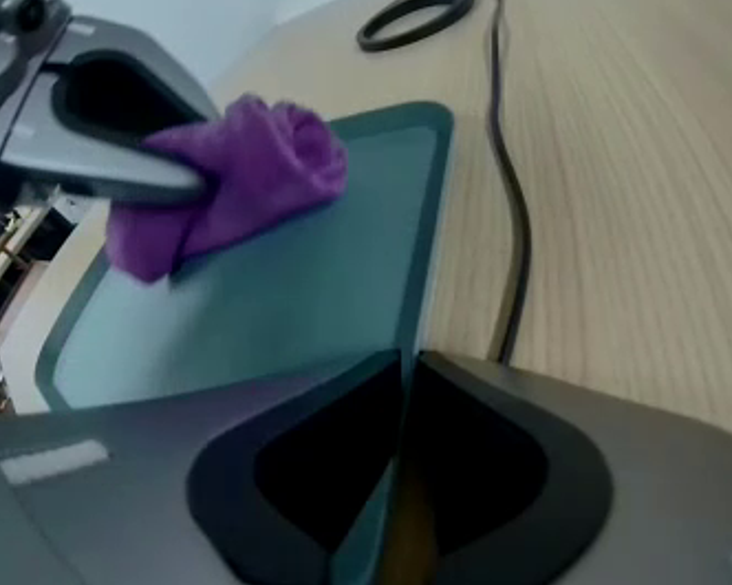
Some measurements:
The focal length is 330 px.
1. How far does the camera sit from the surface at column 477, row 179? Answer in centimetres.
14.1
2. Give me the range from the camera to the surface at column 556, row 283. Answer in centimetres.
10.0
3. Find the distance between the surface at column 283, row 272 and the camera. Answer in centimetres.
16.9
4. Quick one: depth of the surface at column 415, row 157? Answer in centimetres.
16.7
